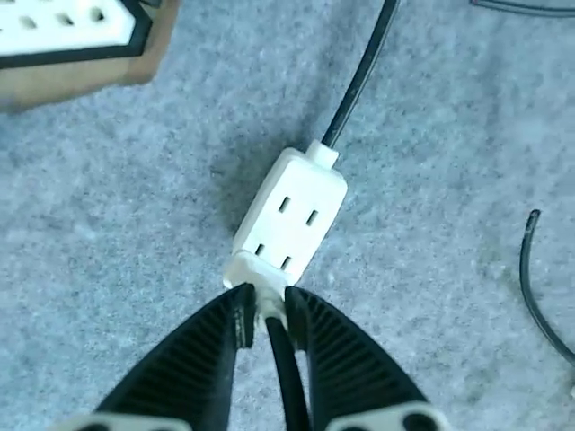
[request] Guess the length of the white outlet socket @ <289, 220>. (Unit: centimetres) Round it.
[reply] 5 cm
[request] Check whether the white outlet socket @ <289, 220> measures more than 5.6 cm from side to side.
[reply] no
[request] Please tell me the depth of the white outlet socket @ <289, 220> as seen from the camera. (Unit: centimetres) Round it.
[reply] 15 cm
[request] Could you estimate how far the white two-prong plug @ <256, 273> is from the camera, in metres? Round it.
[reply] 0.14 m
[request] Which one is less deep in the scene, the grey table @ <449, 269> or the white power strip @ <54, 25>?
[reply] the white power strip
